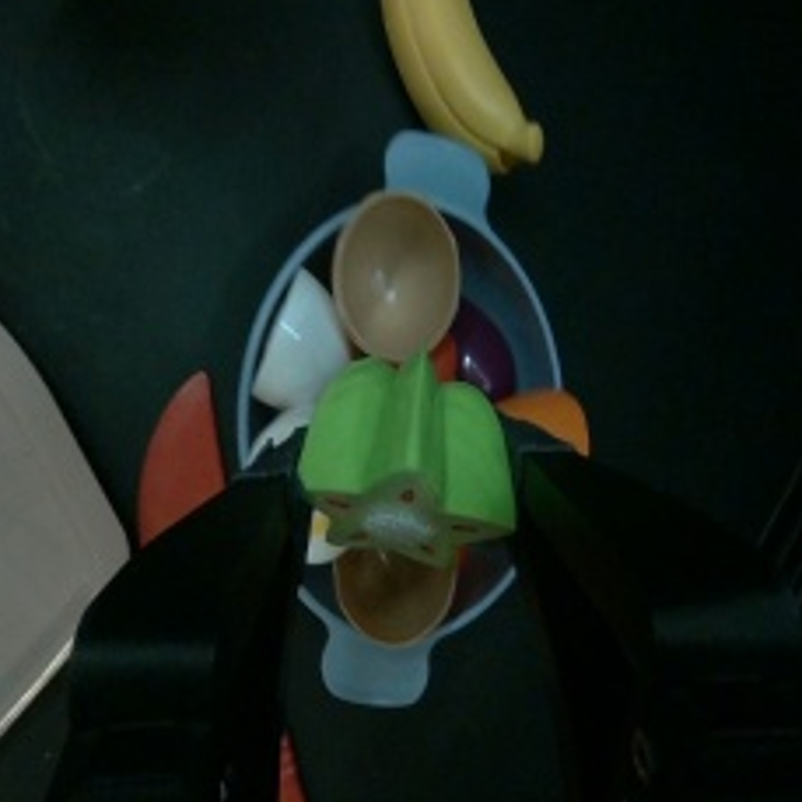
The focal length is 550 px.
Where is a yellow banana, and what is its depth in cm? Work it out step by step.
Position in the image: (453, 47)
Edges: (400, 78), (482, 39)
Size in the image = √((482 - 400)² + (78 - 39)²) = 91 px
Actual size ≈ 5.0 cm
Distance = focal length × actual size / size in the image = 550 × 5.0 / 91 = 30.2 cm
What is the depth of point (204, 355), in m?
0.31
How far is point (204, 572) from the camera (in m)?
0.08
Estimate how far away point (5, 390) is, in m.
0.28
